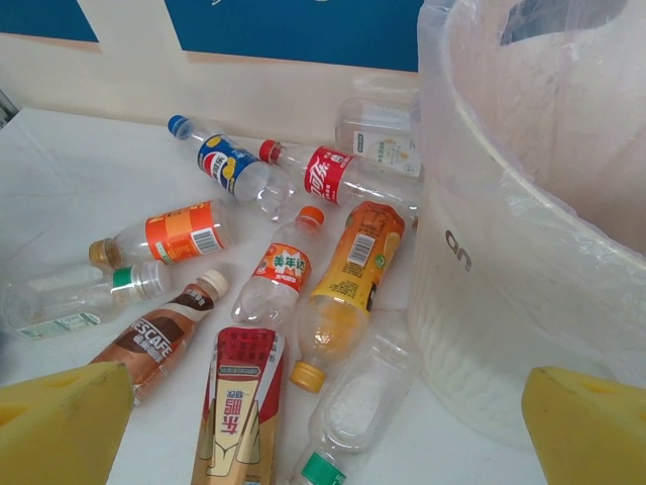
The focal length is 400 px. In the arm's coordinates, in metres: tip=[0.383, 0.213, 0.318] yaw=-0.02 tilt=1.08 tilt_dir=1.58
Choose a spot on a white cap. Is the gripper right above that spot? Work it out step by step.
White cap: at (212, 277)
Going straight down, the gripper lands at: (340, 476)
Gap right in the picture ≈ -0.135 m
Gap up in the picture ≈ 0.187 m
Picture right, in the arm's axes = (cos(yaw), sin(yaw)) = (cos(-0.02), sin(-0.02)) = (1.000, -0.020)
Picture up, in the arm's axes = (-sin(yaw), cos(yaw)) = (0.020, 1.000)
Move = gap right × picture right + gap up × picture up = -0.135 × (1.000, -0.020) + 0.187 × (0.020, 1.000) = (-0.131, 0.190) m
New position = tip + move = (0.383, 0.213) + (-0.131, 0.190) = (0.252, 0.403) m
Length of the move = √((-0.131)² + 0.190²) = 0.231 m
Lined up (within 0.02 m)? 0.231 ≥ 0.02, so no
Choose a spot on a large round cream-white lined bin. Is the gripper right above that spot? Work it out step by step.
Large round cream-white lined bin: at (530, 277)
Going straight down, the gripper lands at: (340, 476)
Gap right in the picture ≈ 0.074 m
Gap up in the picture ≈ 0.047 m
Picture right, in the arm's axes = (cos(yaw), sin(yaw)) = (cos(-0.02), sin(-0.02)) = (1.000, -0.020)
Picture up, in the arm's axes = (-sin(yaw), cos(yaw)) = (0.020, 1.000)
Move = gap right × picture right + gap up × picture up = 0.074 × (1.000, -0.020) + 0.047 × (0.020, 1.000) = (0.075, 0.046) m
New position = tip + move = (0.383, 0.213) + (0.075, 0.046) = (0.458, 0.259) m
Length of the move = √(0.075² + 0.046²) = 0.088 m
Lined up (within 0.02 m)? 0.088 ≥ 0.02, so no
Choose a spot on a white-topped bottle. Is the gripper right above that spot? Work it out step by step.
White-topped bottle: at (73, 298)
Going straight down, the gripper lands at: (340, 476)
Gap right in the picture ≈ -0.270 m
Gap up in the picture ≈ 0.156 m
Picture right, in the arm's axes = (cos(yaw), sin(yaw)) = (cos(-0.02), sin(-0.02)) = (1.000, -0.020)
Picture up, in the arm's axes = (-sin(yaw), cos(yaw)) = (0.020, 1.000)
Move = gap right × picture right + gap up × picture up = -0.270 × (1.000, -0.020) + 0.156 × (0.020, 1.000) = (-0.267, 0.161) m
New position = tip + move = (0.383, 0.213) + (-0.267, 0.161) = (0.116, 0.374) m
Length of the move = √((-0.267)² + 0.161²) = 0.312 m
Lined up (within 0.02 m)? 0.312 ≥ 0.02, so no
